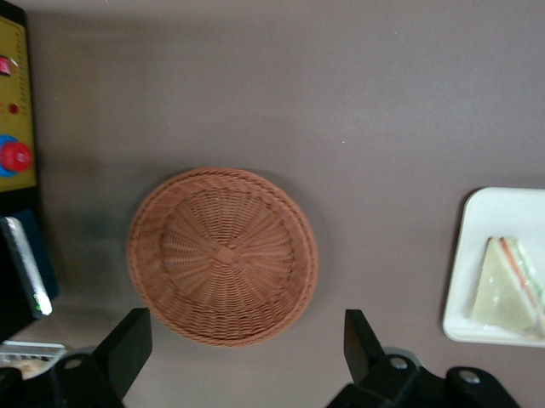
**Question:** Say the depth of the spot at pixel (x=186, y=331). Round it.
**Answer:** 21 in.

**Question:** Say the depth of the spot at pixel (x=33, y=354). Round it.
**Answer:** 24 in.

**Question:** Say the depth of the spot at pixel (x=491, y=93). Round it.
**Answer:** 19 in.

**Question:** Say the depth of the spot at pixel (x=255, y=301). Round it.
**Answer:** 22 in.

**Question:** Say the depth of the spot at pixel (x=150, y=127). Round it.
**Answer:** 20 in.

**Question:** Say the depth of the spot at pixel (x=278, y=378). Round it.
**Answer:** 24 in.

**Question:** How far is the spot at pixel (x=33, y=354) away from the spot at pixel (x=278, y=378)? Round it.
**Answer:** 18 in.

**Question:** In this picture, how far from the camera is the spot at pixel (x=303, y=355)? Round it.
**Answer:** 23 in.

